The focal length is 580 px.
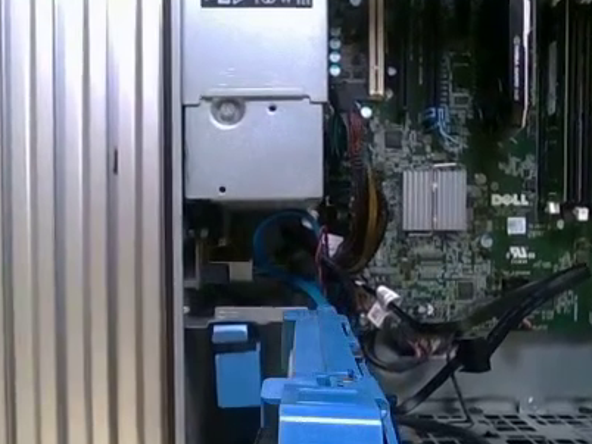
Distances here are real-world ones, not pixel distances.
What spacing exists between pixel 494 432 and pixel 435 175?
17.5cm

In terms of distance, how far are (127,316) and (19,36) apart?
223 millimetres

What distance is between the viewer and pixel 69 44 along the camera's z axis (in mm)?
434

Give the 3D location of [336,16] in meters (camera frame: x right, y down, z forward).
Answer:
(0.027, -0.139, 0.409)

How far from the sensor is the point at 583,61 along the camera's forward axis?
0.410 m

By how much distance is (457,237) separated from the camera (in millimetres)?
411

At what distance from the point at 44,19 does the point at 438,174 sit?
307 millimetres

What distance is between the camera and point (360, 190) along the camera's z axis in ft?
1.104

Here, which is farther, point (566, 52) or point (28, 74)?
point (28, 74)

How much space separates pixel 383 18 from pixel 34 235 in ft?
0.965

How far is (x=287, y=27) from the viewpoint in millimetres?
266

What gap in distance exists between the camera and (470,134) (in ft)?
1.353

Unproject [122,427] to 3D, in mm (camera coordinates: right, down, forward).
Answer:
(-130, 155, 422)

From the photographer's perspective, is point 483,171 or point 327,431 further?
point 483,171

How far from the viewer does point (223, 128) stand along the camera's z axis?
265 mm

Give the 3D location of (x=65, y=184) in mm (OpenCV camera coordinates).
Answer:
(-171, -28, 428)

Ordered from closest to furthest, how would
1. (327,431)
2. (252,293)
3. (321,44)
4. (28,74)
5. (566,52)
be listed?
(327,431)
(321,44)
(252,293)
(566,52)
(28,74)

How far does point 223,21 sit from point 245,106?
3.9 cm

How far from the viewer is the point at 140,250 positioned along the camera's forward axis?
1.408 ft

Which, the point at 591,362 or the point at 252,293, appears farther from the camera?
the point at 591,362

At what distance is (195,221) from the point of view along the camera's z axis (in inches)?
11.39

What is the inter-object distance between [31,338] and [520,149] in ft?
1.241

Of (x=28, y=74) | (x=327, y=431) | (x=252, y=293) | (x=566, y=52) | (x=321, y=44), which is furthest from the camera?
(x=28, y=74)
